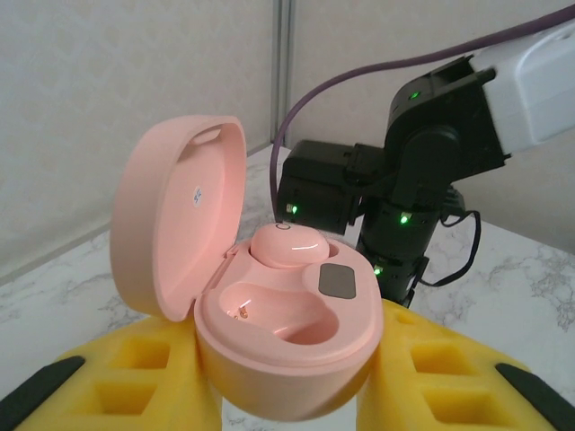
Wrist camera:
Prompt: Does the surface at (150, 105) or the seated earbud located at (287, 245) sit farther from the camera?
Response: The surface at (150, 105)

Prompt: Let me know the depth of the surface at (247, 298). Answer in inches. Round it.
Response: 3 in

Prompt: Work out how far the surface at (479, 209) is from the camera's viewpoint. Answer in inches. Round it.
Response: 27 in

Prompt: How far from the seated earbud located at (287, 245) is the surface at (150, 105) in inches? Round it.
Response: 22 in

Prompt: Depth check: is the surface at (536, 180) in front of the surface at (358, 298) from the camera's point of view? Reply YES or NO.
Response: NO

